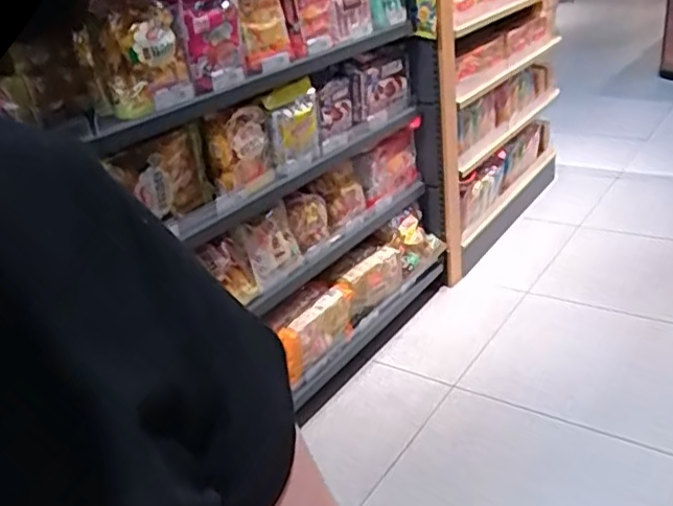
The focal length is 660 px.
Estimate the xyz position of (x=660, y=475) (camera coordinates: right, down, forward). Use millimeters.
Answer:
(767, 525, 1548)

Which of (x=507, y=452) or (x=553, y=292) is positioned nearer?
(x=507, y=452)

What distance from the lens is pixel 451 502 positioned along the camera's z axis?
1.667 meters

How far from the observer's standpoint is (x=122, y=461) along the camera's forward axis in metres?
0.174

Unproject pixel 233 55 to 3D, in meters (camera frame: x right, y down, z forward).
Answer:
(-0.220, -0.421, 1.399)

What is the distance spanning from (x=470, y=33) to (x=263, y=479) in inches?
78.59

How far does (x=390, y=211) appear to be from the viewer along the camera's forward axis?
6.763 ft

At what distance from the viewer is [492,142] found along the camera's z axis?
2.316 meters

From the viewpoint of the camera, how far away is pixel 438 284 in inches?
92.78

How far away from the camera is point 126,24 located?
1.190 metres

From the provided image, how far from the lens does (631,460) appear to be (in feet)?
5.229

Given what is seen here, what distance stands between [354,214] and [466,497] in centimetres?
82.0

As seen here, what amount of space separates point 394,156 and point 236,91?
2.329 feet

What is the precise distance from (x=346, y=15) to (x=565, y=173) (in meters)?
1.469

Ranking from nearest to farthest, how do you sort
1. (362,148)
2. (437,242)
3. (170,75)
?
(170,75)
(362,148)
(437,242)

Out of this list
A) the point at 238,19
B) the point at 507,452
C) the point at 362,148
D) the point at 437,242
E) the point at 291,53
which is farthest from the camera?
the point at 437,242

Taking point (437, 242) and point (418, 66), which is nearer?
point (418, 66)

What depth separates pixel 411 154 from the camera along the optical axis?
6.819 ft

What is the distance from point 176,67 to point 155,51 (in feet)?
0.188

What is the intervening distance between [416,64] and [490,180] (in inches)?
21.80

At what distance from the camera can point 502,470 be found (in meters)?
1.684

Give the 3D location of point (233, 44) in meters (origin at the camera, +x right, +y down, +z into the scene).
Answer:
(-0.220, -0.446, 1.400)

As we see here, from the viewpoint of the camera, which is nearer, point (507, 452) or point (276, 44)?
point (276, 44)
